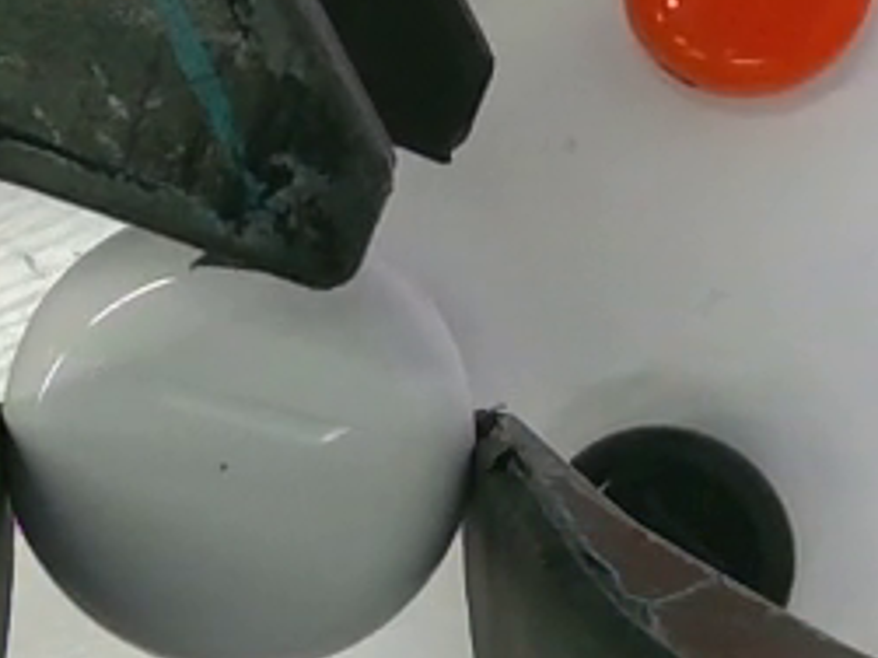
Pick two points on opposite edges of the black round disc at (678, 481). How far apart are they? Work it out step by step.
Actual span ~ 4.0 cm
Edges: (606, 438), (792, 550)
Span in pixels = sqrt((792 - 606)**2 + (550 - 438)**2) = 217 px
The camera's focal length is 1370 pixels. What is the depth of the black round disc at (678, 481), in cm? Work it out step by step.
Depth = focal length * actual span / span in pixels = 1370 * 4.0 / 217 = 25.3 cm
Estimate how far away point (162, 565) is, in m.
0.14
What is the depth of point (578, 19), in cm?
29.5
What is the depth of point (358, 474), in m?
0.13
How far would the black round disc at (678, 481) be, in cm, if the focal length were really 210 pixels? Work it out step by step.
Depth = focal length * actual span / span in pixels = 210 * 4.0 / 217 = 3.9 cm
